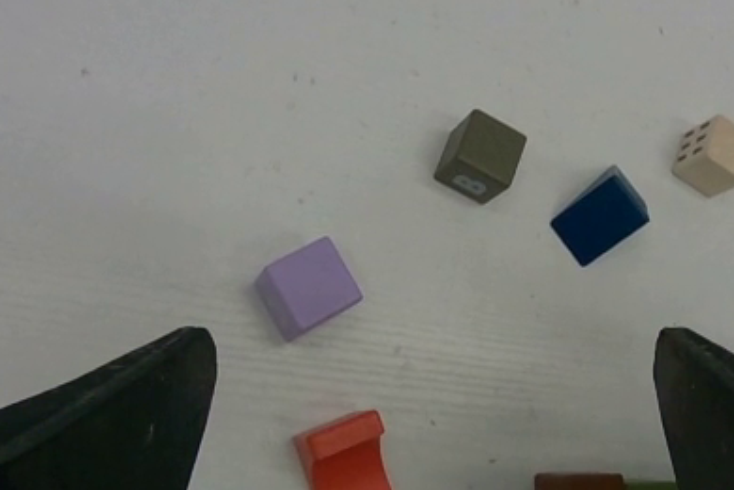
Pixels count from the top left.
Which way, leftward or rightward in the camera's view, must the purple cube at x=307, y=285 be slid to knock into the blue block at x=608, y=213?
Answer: Rightward
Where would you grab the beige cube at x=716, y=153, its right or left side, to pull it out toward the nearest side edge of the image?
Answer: Right
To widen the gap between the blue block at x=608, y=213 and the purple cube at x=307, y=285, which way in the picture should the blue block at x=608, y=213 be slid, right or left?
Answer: Right
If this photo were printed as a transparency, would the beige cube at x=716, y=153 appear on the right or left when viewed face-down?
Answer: Left
